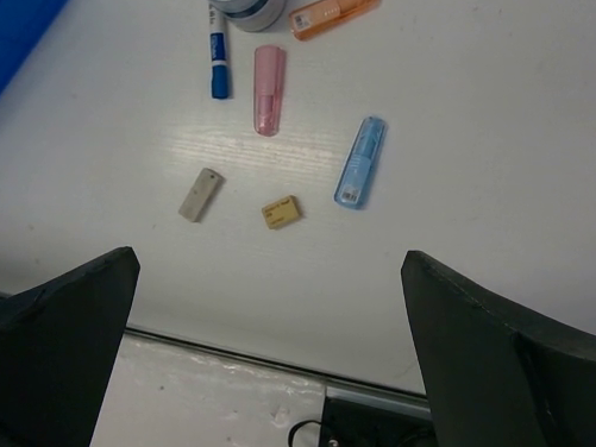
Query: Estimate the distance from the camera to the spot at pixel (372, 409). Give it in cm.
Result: 43.6 cm
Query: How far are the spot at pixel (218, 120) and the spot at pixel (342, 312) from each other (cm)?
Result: 22.3 cm
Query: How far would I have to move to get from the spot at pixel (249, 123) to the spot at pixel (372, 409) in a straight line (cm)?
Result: 29.4 cm
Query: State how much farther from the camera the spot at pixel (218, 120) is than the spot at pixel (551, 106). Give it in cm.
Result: 7.7 cm
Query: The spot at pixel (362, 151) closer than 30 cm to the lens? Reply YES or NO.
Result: NO
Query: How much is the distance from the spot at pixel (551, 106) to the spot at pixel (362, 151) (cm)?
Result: 16.0 cm
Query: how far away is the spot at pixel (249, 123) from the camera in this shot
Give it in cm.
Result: 45.6 cm
